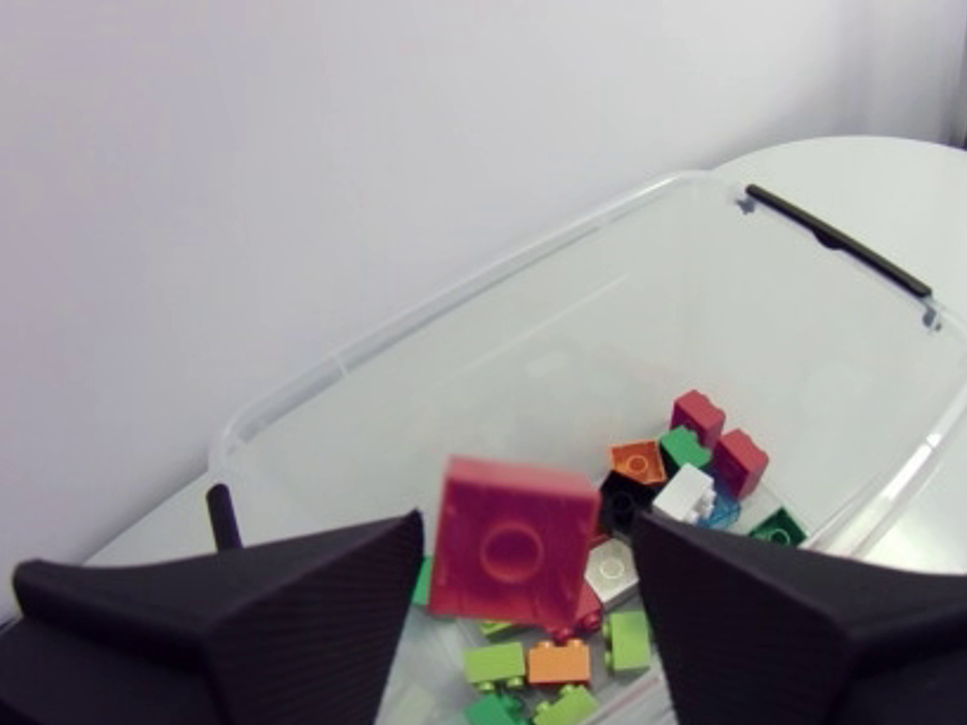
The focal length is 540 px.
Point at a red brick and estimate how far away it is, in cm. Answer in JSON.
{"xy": [509, 541], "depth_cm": 9.7}
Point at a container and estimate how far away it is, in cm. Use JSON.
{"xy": [831, 355], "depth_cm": 23.5}
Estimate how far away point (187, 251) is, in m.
0.336
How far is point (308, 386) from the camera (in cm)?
21.6
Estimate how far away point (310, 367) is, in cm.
21.6
